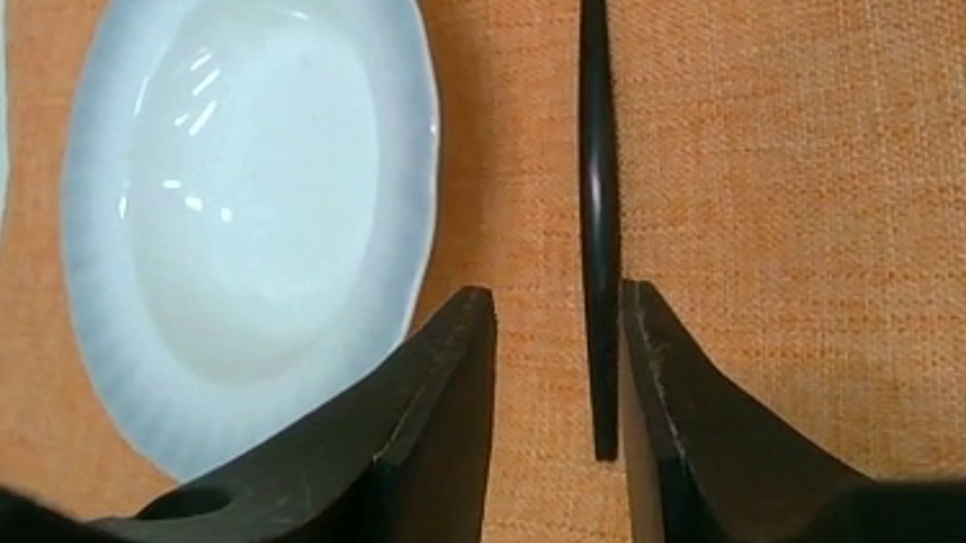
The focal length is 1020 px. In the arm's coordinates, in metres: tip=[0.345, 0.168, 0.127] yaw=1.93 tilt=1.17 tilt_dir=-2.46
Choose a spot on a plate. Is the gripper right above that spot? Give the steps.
Plate: at (253, 140)
Where the gripper would land: (819, 322)
Error right in the image ≈ -0.187 m
Error up in the image ≈ 0.064 m
Image right, in the arm's axes = (cos(yaw), sin(yaw)) = (cos(1.93), sin(1.93)) = (-0.352, 0.936)
Image up, in the arm's axes = (-sin(yaw), cos(yaw)) = (-0.936, -0.352)
Move = error right × image right + error up × image up = -0.187 × (-0.352, 0.936) + 0.064 × (-0.936, -0.352) = (0.006, -0.198) m
Target = tip + move = (0.345, 0.168) + (0.006, -0.198) = (0.351, -0.030) m
Distance to move = √(0.006² + (-0.198)²) = 0.198 m
Lined up (within 0.02 m)? 0.198 ≥ 0.02, so no
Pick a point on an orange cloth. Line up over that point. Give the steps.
Orange cloth: at (956, 191)
Where the gripper would land: (819, 322)
Error right in the image ≈ 0.032 m
Error up in the image ≈ 0.025 m
Image right, in the arm's axes = (cos(yaw), sin(yaw)) = (cos(1.93), sin(1.93)) = (-0.352, 0.936)
Image up, in the arm's axes = (-sin(yaw), cos(yaw)) = (-0.936, -0.352)
Move = error right × image right + error up × image up = 0.032 × (-0.352, 0.936) + 0.025 × (-0.936, -0.352) = (-0.035, 0.021) m
Target = tip + move = (0.345, 0.168) + (-0.035, 0.021) = (0.310, 0.189) m
Distance to move = √((-0.035)² + 0.021²) = 0.041 m
Lined up to begin with (within 0.02 m)? 0.041 ≥ 0.02, so no
